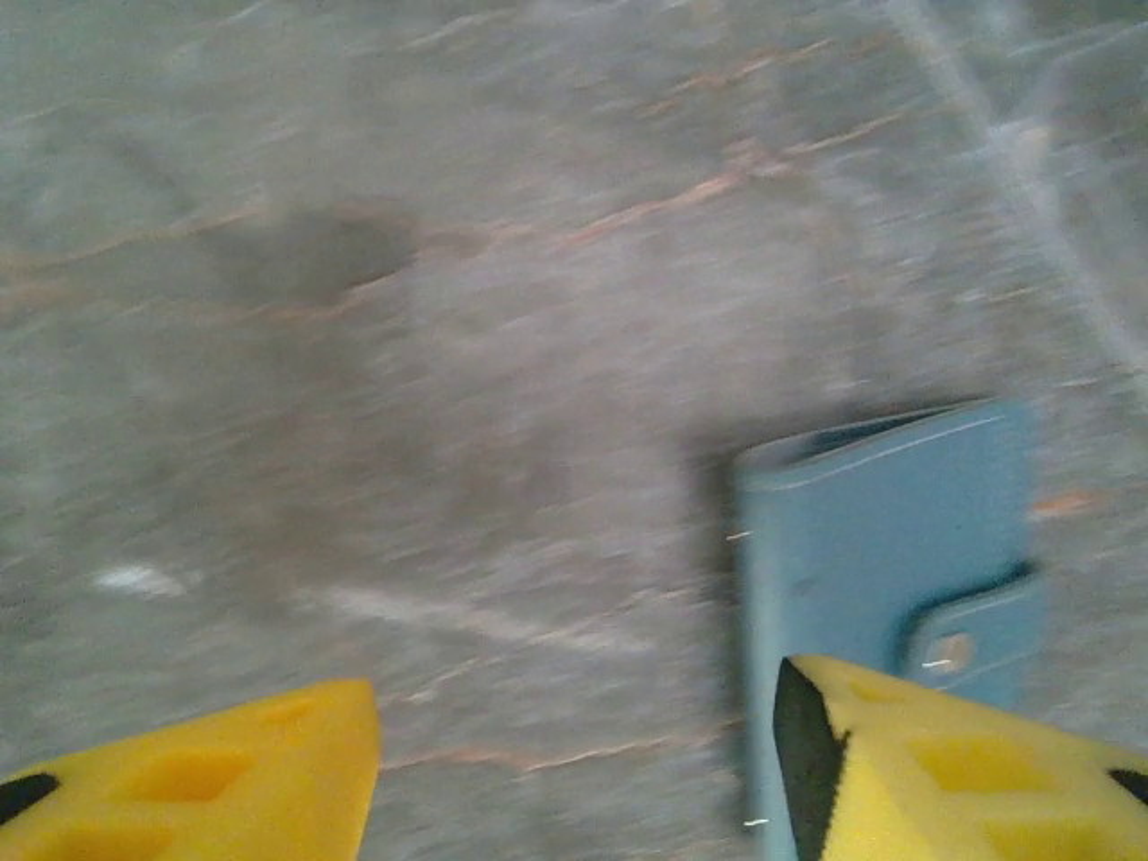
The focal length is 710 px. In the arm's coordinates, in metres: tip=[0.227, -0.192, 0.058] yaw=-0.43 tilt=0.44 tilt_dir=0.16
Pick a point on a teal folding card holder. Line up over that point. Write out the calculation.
Teal folding card holder: at (883, 530)
Going straight down, the gripper lands at: (487, 563)
Offset right in the image ≈ 0.080 m
Offset up in the image ≈ 0.001 m
Image right, in the arm's axes = (cos(yaw), sin(yaw)) = (cos(-0.43), sin(-0.43)) = (0.909, -0.417)
Image up, in the arm's axes = (-sin(yaw), cos(yaw)) = (0.417, 0.909)
Move = offset right × image right + offset up × image up = 0.080 × (0.909, -0.417) + 0.001 × (0.417, 0.909) = (0.073, -0.032) m
New position = tip + move = (0.227, -0.192) + (0.073, -0.032) = (0.300, -0.224) m
Distance to move = √(0.073² + (-0.032)²) = 0.080 m
Lined up to begin with (within 0.02 m)? 0.080 ≥ 0.02, so no
